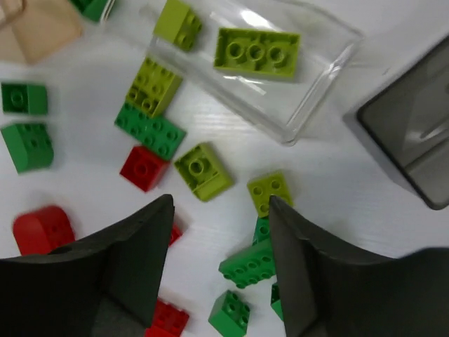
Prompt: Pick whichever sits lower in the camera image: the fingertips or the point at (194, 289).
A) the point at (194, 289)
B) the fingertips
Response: A) the point at (194, 289)

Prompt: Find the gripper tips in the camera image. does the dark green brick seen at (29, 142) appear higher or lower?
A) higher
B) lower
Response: A) higher

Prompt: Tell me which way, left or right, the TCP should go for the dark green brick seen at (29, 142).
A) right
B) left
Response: B) left

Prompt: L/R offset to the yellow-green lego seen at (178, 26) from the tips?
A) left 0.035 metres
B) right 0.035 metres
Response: A) left 0.035 metres

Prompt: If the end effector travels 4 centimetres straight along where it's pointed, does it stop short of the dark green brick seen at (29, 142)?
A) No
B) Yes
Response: B) Yes

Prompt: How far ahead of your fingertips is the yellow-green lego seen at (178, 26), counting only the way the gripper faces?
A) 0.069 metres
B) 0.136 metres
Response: B) 0.136 metres

